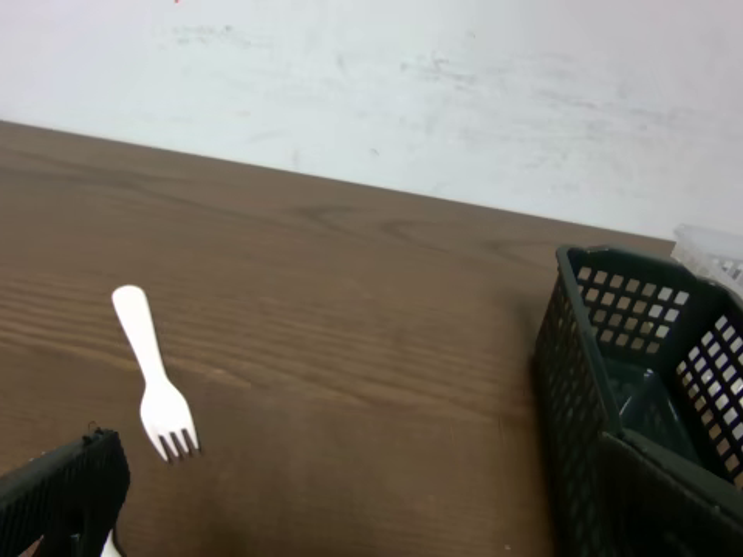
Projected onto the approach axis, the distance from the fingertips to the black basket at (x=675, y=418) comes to twenty centimetres.
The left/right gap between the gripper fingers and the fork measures twelve centimetres to the left.
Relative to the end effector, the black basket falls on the right.
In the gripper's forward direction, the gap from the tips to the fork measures eighteen centimetres.
